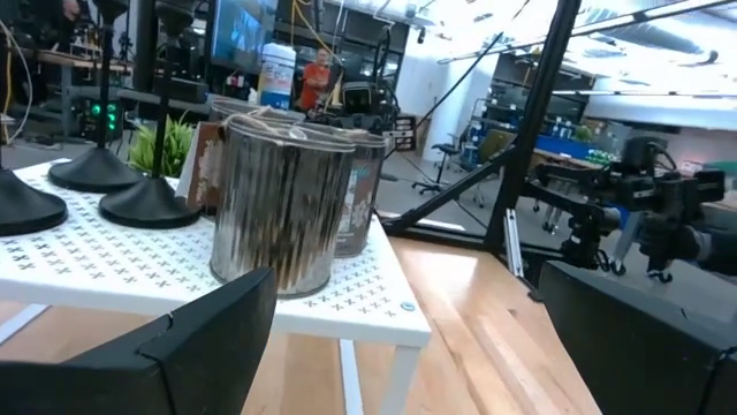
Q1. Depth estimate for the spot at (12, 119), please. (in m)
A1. approx. 3.78 meters

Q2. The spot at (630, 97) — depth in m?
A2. approx. 4.23 meters

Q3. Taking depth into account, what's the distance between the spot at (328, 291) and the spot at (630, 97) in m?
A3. approx. 5.17 meters

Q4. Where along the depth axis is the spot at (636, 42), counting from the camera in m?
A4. approx. 3.74 meters

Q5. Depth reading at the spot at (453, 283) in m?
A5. approx. 0.64 meters

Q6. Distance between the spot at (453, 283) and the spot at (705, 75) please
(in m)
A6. approx. 4.72 meters

